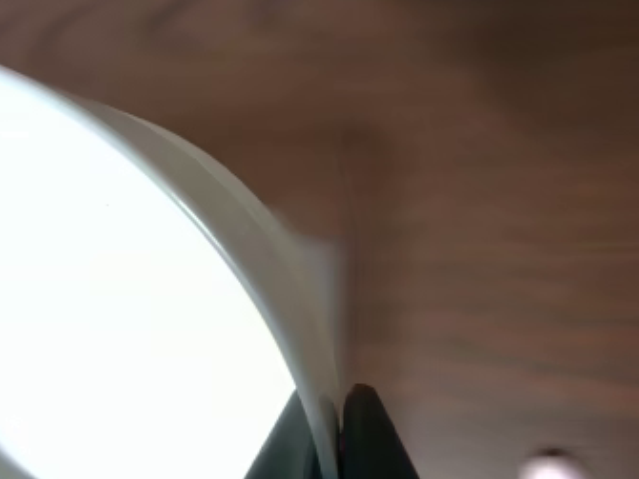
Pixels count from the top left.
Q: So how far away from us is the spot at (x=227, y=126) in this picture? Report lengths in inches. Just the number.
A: 16.0
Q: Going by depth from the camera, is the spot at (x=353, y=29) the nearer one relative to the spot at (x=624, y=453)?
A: No
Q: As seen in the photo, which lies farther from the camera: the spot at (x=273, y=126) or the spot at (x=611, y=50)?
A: spot at (x=273, y=126)
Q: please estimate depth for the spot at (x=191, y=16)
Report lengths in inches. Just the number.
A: 16.7
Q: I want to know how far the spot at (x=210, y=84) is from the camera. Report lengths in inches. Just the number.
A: 16.3
